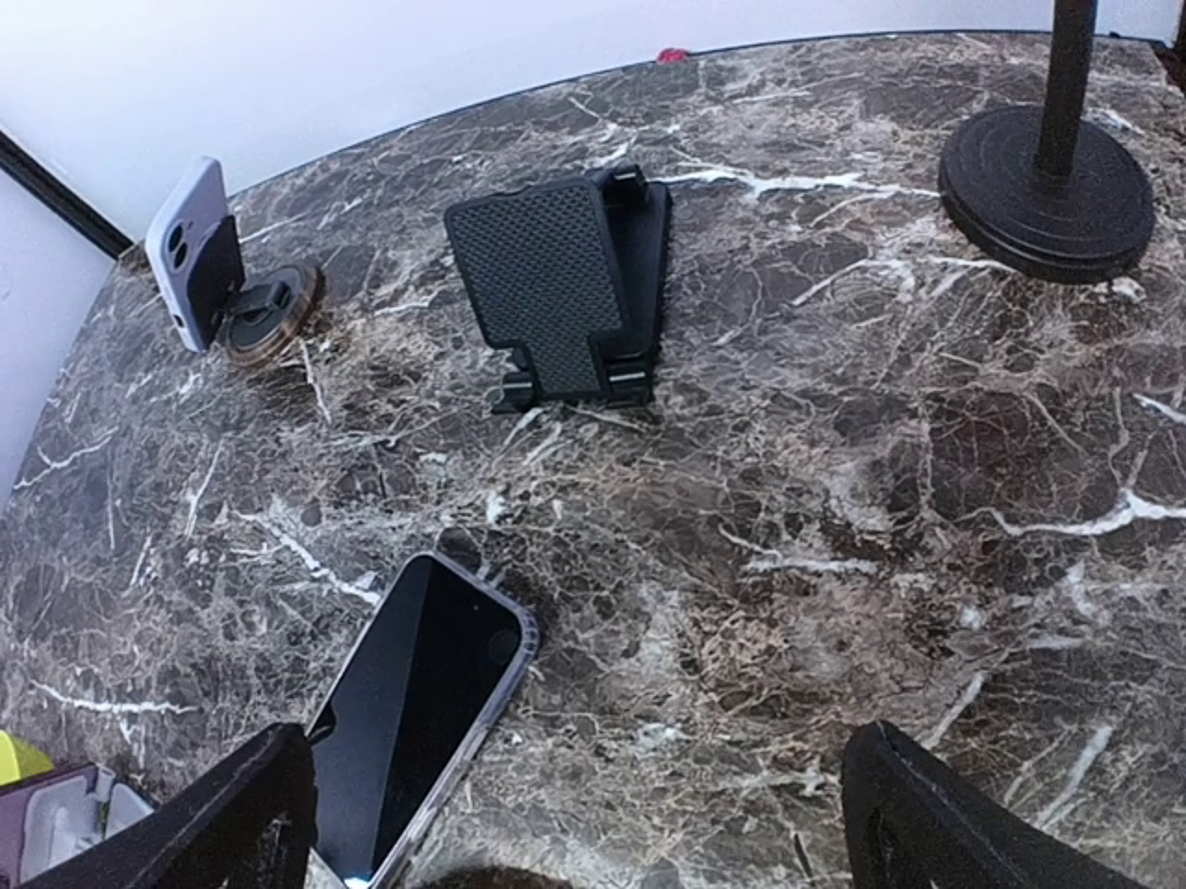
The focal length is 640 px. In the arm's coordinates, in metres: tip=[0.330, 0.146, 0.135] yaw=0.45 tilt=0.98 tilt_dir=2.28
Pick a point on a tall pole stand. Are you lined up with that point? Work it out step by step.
Tall pole stand: pixel (1042, 195)
Going straight down, the gripper lands at: (713, 757)
Error right in the picture: about 0.183 m
Error up in the picture: about 0.202 m
Picture right, in the arm's axes = (cos(yaw), sin(yaw)) = (cos(0.45), sin(0.45)) = (0.900, 0.435)
Picture up, in the arm's axes = (-sin(yaw), cos(yaw)) = (-0.435, 0.900)
Move = error right * picture right + error up * picture up = 0.183 * (0.900, 0.435) + 0.202 * (-0.435, 0.900) = (0.077, 0.261) m
Target = tip + move = (0.330, 0.146) + (0.077, 0.261) = (0.407, 0.407) m
Length of the move = sqrt(0.077^2 + 0.261^2) = 0.272 m
Lined up (within 0.02 m)? 0.272 >= 0.02, so no
